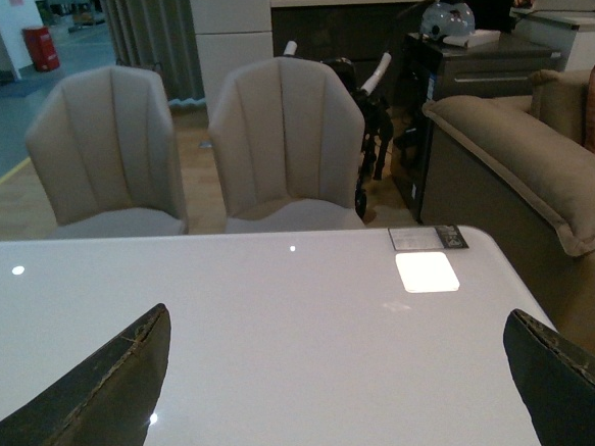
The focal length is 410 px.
Identify the one closer to the camera: the spot at pixel [255, 386] or the spot at pixel [558, 96].
1. the spot at pixel [558, 96]
2. the spot at pixel [255, 386]
2. the spot at pixel [255, 386]
The spot at pixel [562, 422] or the spot at pixel [505, 159]: which one is farther away from the camera?
1. the spot at pixel [562, 422]
2. the spot at pixel [505, 159]
2. the spot at pixel [505, 159]
How far is the spot at pixel [230, 128] from where the picture was taken?
1. 112.0 cm
2. 156.9 cm
1. 112.0 cm
Distance from camera to the spot at pixel [396, 334]: does it exceed 110 cm?
1. No
2. Yes
1. No
What distance is the spot at pixel [458, 250] from the camera at?
1. 74.4 cm
2. 107.0 cm
3. 153.9 cm
4. 221.2 cm
1. 74.4 cm
